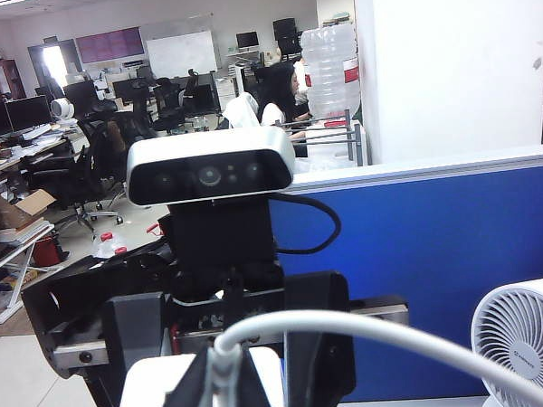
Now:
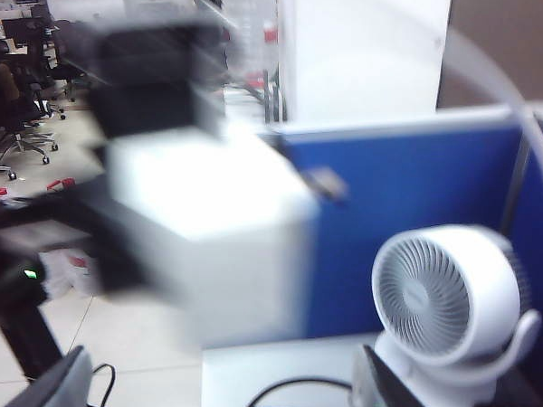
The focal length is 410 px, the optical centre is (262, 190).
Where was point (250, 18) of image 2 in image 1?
[330, 60]
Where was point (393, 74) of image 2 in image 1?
[488, 102]
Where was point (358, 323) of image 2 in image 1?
[458, 385]
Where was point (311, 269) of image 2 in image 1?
hidden
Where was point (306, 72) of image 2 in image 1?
[389, 108]
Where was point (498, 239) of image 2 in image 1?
out of view
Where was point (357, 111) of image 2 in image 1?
[449, 144]
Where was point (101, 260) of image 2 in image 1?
moved
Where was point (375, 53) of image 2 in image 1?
[465, 82]
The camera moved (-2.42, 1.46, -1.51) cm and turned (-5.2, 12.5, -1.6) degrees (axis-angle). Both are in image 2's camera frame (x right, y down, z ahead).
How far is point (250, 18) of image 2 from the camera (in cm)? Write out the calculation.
In image 1: (330, 60)
Lens distortion: small
With the camera's turn undone = (330, 60) rotated by (5.2, -12.5, 1.6) degrees = (245, 20)
Disparity in x = 245 − 250 = -5 px, too small to triangulate
Depth ≈ 180.8 cm
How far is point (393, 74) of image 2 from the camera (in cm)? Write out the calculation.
In image 1: (488, 102)
Lens distortion: small
With the camera's turn undone = (488, 102) rotated by (5.2, -12.5, 1.6) degrees = (388, 77)
Disparity in x = 388 − 393 = -5 px, too small to triangulate
Depth ≈ 158.7 cm
